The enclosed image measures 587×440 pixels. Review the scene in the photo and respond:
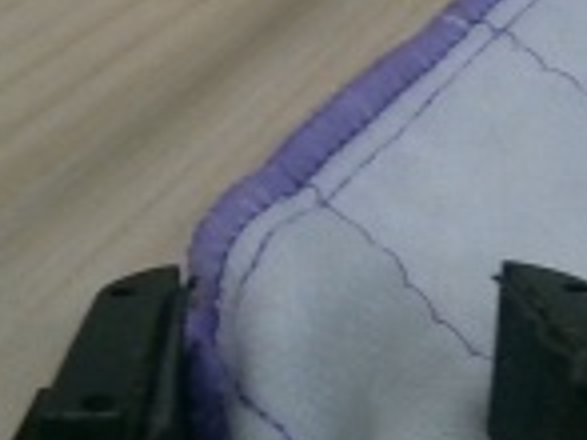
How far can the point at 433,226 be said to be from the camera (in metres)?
0.126

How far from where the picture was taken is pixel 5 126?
0.133 meters

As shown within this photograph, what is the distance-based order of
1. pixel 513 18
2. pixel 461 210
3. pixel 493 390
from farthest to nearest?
pixel 513 18
pixel 461 210
pixel 493 390

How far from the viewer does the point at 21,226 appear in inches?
4.89

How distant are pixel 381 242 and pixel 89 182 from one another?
0.044 metres

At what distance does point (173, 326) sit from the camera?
8.9 centimetres

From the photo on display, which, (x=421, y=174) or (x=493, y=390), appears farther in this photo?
(x=421, y=174)

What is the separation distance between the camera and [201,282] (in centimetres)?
11.7

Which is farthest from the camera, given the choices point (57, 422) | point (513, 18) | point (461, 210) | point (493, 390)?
point (513, 18)

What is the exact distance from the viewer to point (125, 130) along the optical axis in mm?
134

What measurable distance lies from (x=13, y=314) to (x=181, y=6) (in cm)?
6.0

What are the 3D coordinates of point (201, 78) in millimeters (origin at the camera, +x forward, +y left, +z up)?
(140, 15, 22)

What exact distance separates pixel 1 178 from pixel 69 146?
11 millimetres

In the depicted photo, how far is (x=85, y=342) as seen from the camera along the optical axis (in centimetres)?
8.1

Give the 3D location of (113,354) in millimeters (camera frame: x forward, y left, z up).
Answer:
(79, 17, -12)

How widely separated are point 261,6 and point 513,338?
0.267 feet

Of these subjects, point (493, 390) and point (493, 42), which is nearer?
point (493, 390)

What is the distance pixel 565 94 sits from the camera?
140 mm

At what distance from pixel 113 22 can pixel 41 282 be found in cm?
4.9

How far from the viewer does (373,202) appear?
12.8cm

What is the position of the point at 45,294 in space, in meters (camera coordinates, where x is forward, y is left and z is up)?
(0.119, 0.034, -0.010)
